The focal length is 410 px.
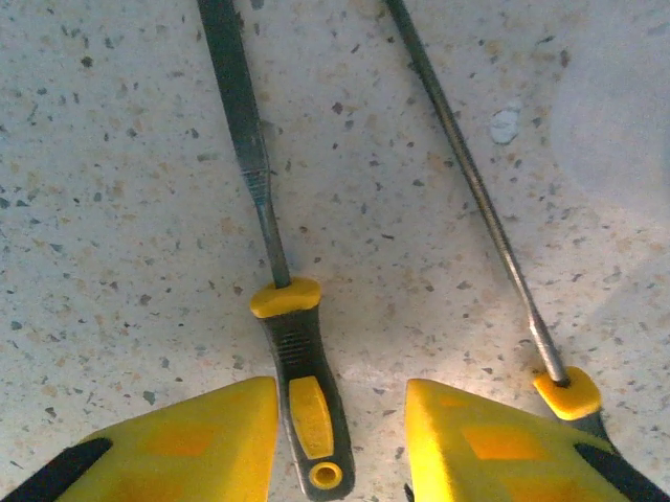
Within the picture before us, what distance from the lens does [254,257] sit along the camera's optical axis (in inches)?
4.06

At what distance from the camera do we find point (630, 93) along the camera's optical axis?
0.10 metres

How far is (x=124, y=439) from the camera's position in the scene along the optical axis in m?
0.06

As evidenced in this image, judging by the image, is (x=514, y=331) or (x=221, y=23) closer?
(x=221, y=23)

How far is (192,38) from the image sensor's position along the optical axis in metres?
0.09

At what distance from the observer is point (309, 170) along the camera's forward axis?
9.8cm

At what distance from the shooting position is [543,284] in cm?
10.7

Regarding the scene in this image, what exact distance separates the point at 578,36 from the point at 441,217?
0.05 meters

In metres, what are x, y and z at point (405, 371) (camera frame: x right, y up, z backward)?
(0.019, -0.033, -0.112)

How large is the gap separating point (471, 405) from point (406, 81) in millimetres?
71

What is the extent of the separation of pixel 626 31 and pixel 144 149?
4.51 inches

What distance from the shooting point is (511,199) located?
0.10m

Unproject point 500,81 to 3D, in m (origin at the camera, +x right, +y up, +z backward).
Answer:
(0.039, 0.040, -0.094)

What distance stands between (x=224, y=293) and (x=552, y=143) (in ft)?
0.29

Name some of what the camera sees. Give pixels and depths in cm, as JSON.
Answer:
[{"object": "yellow-and-black handle", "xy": [304, 403], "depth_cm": 9.7}]

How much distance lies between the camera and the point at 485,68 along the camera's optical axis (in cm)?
9.4
